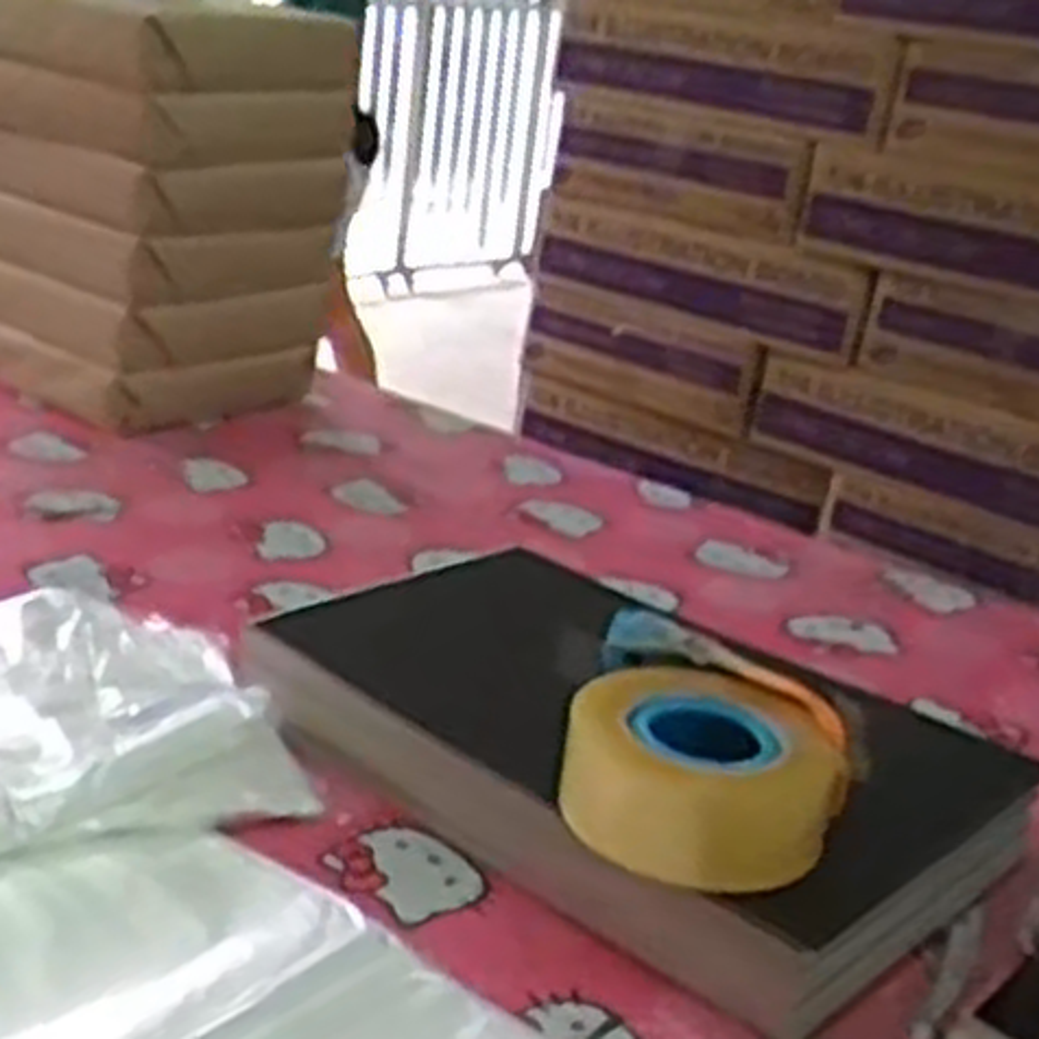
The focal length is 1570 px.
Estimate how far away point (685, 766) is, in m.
0.75
